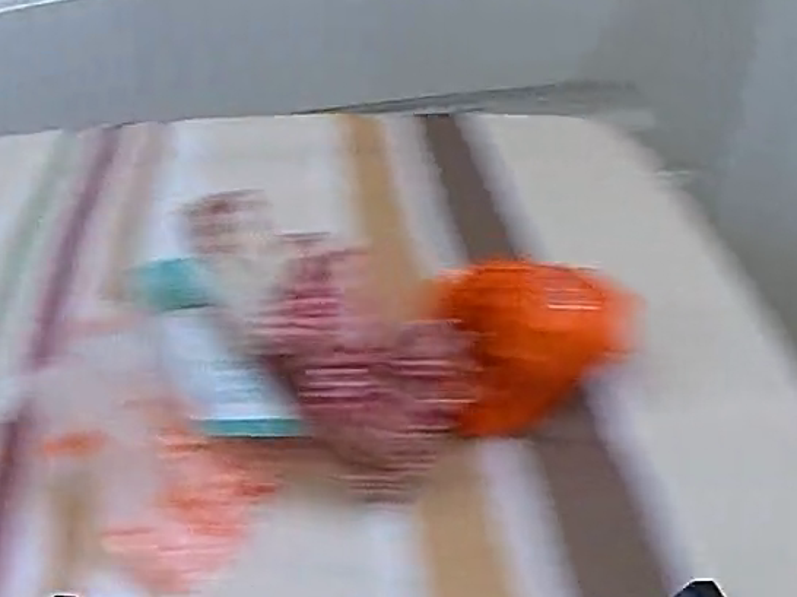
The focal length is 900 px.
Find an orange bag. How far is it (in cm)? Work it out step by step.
Location: (533, 323)
Edges: (525, 262), (554, 407)
Span in pixels = sqrt((554 - 525)**2 + (407 - 262)**2) = 148 px
Physical span ~ 4.0 cm
Depth = focal length * physical span / span in pixels = 900 * 4.0 / 148 = 24.3 cm
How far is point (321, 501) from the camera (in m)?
0.220
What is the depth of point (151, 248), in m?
0.310
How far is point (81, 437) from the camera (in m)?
0.236
